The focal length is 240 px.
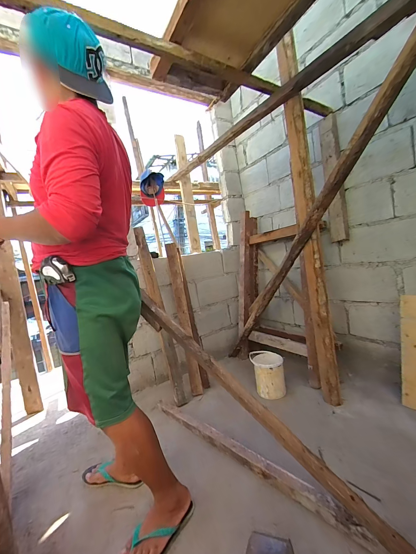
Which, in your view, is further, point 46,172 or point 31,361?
point 31,361

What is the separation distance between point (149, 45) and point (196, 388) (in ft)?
5.51

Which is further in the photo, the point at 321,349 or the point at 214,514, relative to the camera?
the point at 321,349

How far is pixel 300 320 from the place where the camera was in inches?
72.30

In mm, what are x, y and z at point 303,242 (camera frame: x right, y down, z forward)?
(473, -172, 1178)

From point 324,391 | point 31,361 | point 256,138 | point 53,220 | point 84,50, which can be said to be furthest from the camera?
point 256,138

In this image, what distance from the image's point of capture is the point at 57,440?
1275 millimetres

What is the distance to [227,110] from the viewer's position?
2110mm

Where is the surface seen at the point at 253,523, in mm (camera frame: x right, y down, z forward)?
(144, 783, 760)

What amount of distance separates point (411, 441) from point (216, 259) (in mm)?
1499

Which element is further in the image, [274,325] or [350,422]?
[274,325]

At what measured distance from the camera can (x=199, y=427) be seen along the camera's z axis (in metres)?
1.17

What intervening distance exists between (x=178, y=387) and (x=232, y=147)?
2.00m

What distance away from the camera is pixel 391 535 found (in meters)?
0.54

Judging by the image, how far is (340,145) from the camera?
1.44m

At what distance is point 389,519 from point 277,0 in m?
1.80

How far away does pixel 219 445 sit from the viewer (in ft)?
3.39

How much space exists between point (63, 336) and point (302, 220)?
110.0 centimetres

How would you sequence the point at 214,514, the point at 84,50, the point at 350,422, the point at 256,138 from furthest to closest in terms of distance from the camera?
the point at 256,138 → the point at 350,422 → the point at 214,514 → the point at 84,50

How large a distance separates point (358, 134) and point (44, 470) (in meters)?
1.94

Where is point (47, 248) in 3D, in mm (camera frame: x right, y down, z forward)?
(-445, -78, 664)

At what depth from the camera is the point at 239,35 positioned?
97.9 centimetres

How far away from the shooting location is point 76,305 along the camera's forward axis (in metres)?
0.65
